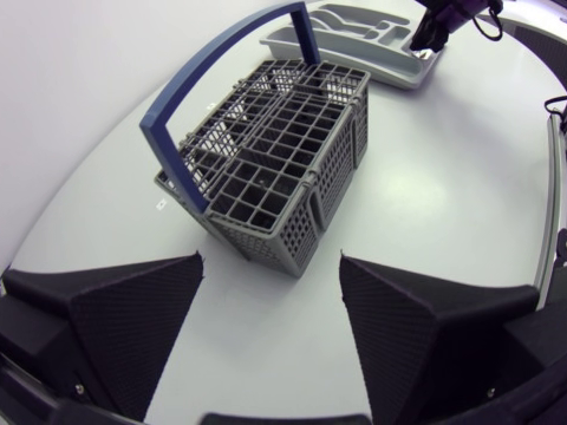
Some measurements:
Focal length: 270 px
Operator: Estimate the true distance between the spot at (150, 102) and the spot at (396, 306).
a: 403 millimeters
b: 719 millimeters
c: 127 millimeters
d: 226 millimeters
Robot: b
Operator: Could you tell me how far apart the spot at (228, 223) and the spot at (242, 253) really are?
a: 84 millimeters
b: 128 millimeters
c: 195 millimeters
d: 55 millimeters
Robot: a
Operator: Is the spot at (150, 102) at less than 1000 millimeters from the camera?
a: No
b: Yes
Robot: b
Operator: distance from camera to the spot at (217, 24)?
a: 2520 millimeters
b: 663 millimeters
c: 4912 millimeters
d: 1293 millimeters
Robot: b
Operator: Checking: how far is the spot at (242, 253) from my camera right now?
a: 281 millimeters
b: 183 millimeters
c: 119 millimeters
d: 432 millimeters
Robot: a
Operator: So how far away from us is the spot at (292, 100) in this picture?
a: 116 millimeters
b: 54 millimeters
c: 252 millimeters
d: 25 millimeters
Robot: c
Operator: Which of the spot at (396, 306) and the spot at (228, 223) is the camera farther from?
a: the spot at (228, 223)
b: the spot at (396, 306)
Robot: a
Operator: Tell me the distance from the camera to the spot at (318, 413).
a: 210 millimeters
b: 134 millimeters
Robot: a
